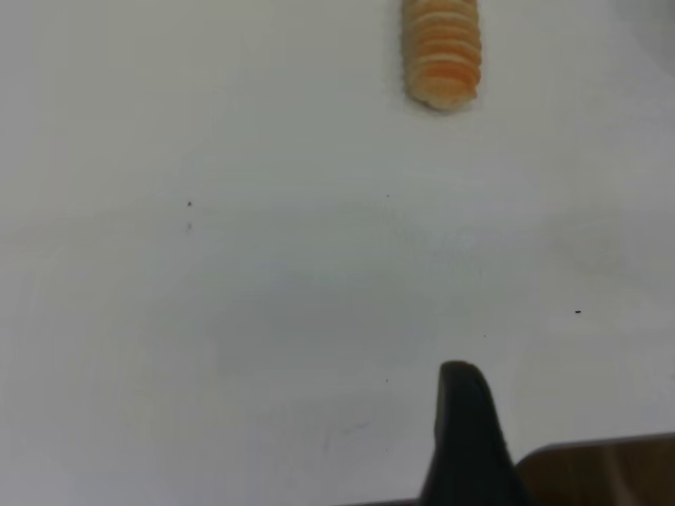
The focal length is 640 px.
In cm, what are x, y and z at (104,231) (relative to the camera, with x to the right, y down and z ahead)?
(-18.3, -2.3, 49.7)

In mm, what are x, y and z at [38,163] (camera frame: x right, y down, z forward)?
(-246, -78, 525)

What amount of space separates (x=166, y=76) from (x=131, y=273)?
191mm

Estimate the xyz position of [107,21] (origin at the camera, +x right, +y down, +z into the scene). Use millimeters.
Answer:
(-217, -220, 597)

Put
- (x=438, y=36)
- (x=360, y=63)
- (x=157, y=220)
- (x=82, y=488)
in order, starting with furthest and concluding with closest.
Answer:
(x=360, y=63) → (x=438, y=36) → (x=157, y=220) → (x=82, y=488)

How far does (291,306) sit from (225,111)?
0.19 metres

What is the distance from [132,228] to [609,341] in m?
0.36

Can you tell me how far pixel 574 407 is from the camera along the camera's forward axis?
17.14 inches

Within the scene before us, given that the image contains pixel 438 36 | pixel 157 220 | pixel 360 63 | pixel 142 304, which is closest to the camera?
pixel 142 304

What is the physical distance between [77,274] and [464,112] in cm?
33.6

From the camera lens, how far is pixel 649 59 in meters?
0.58

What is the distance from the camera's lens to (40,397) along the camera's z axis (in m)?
0.44

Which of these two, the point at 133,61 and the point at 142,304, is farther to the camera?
the point at 133,61

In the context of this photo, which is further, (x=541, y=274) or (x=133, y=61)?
(x=133, y=61)

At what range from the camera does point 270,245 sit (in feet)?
1.61

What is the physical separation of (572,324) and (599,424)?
0.07m

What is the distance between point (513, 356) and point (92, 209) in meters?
0.34

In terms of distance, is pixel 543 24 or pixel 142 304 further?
pixel 543 24

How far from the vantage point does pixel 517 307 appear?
46.8 cm

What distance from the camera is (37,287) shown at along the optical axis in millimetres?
476

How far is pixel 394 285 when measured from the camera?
1.561 ft

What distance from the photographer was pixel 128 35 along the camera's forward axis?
0.59 m

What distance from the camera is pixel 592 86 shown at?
0.56m
